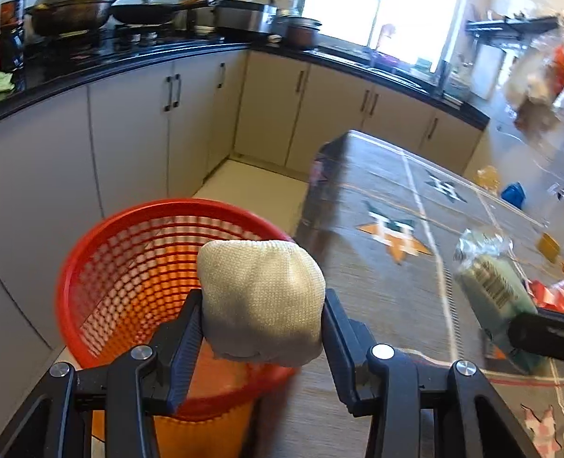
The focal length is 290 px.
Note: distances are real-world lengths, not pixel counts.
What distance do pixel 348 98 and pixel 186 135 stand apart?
0.89m

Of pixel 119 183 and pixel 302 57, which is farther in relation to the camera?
pixel 302 57

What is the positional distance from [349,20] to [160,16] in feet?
4.61

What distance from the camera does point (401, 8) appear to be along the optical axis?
146.8 cm

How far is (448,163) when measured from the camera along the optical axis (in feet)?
4.84

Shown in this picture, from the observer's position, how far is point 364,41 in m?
1.69

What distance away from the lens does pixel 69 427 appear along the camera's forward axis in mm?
43

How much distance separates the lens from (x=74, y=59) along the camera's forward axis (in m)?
0.52

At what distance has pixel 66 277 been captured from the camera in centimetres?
17.6

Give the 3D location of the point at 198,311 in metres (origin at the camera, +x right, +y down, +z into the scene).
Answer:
(-0.031, 0.032, 0.103)

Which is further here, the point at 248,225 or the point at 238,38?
the point at 238,38

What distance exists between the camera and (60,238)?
589 mm

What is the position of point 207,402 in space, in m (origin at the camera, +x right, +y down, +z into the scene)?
(-0.041, 0.100, 0.140)

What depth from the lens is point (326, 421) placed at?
6.03 inches

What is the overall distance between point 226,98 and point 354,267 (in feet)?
4.49

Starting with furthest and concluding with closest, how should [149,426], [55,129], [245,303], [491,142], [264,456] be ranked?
[491,142] > [55,129] > [264,456] > [245,303] > [149,426]

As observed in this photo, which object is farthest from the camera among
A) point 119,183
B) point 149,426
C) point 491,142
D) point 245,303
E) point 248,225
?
point 491,142

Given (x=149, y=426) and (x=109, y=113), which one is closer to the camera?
(x=149, y=426)

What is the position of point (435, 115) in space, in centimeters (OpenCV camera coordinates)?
(86.6, -62.2, 135.5)

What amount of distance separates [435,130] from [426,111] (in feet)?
0.39

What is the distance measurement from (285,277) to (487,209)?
0.60 metres

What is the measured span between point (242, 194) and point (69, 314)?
1433mm

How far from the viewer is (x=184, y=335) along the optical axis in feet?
0.29
